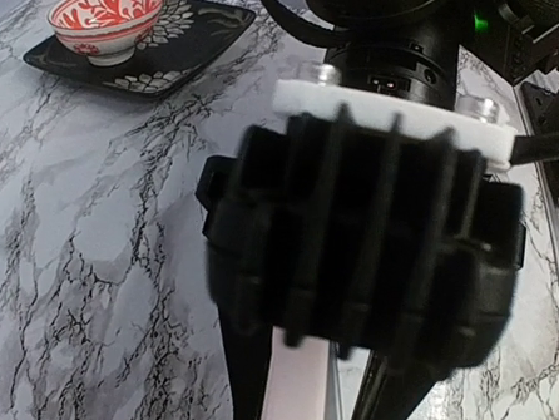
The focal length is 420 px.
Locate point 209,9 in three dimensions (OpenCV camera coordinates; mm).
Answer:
(-82, -234, 453)

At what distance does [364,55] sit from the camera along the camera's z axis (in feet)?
0.43

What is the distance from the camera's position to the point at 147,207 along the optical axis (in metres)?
0.29

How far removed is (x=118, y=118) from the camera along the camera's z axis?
351mm

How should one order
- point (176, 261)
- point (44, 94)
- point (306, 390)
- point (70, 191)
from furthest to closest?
point (44, 94)
point (70, 191)
point (176, 261)
point (306, 390)

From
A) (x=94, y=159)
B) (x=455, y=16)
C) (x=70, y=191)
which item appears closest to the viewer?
(x=455, y=16)

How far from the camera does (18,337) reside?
22.1 centimetres

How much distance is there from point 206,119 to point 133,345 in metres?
0.20

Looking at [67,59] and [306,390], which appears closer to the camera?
[306,390]

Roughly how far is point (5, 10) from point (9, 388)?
0.57 metres

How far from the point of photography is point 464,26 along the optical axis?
15.0 cm

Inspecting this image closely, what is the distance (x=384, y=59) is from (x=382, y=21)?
12mm

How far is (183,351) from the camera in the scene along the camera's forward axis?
0.23 meters

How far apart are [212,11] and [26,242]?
32.8 cm

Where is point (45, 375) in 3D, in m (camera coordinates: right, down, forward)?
(-0.139, 0.094, 0.209)

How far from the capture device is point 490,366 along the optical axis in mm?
235

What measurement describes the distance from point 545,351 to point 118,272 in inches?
11.66

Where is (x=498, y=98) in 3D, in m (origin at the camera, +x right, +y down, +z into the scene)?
(0.251, -0.133, 0.434)

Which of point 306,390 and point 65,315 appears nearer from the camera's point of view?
point 306,390

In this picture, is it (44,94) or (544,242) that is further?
(44,94)

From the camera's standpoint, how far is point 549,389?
0.23 metres

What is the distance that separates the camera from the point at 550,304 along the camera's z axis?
0.27 metres

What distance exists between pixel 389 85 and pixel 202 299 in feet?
0.58
